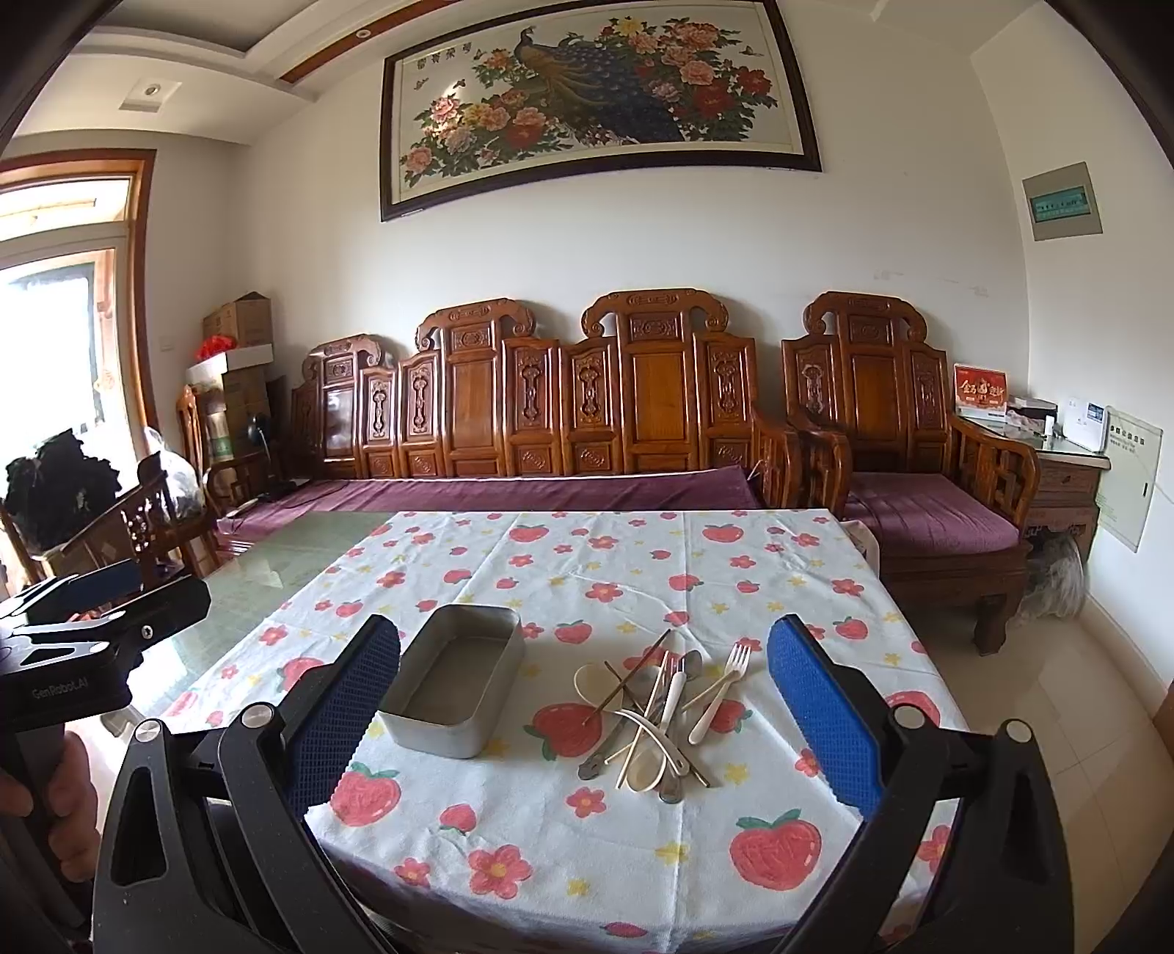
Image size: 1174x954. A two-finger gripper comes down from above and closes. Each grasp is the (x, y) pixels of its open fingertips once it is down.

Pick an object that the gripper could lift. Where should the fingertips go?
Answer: [[475, 699], [509, 721]]

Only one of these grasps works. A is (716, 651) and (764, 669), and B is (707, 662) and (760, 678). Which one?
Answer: A

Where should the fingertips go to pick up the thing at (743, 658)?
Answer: [[721, 654], [759, 667]]

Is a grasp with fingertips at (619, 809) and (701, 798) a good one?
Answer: No

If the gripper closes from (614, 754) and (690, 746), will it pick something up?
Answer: Yes

